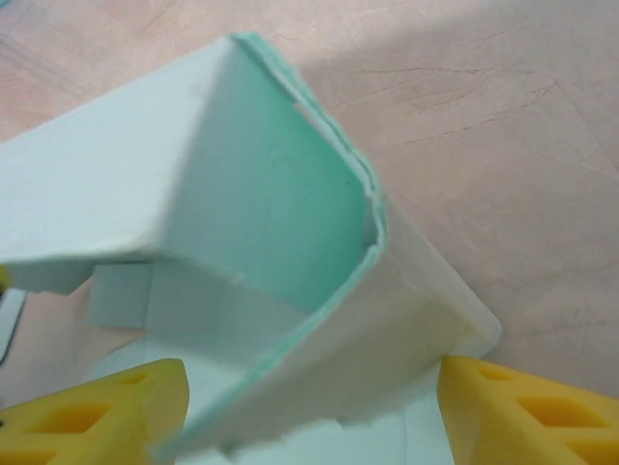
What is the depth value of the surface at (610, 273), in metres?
0.108

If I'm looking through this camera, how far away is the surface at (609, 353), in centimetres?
10.4

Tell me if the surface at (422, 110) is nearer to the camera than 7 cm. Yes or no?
No

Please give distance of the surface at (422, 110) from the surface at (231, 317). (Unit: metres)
0.122

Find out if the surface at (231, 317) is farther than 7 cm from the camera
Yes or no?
Yes

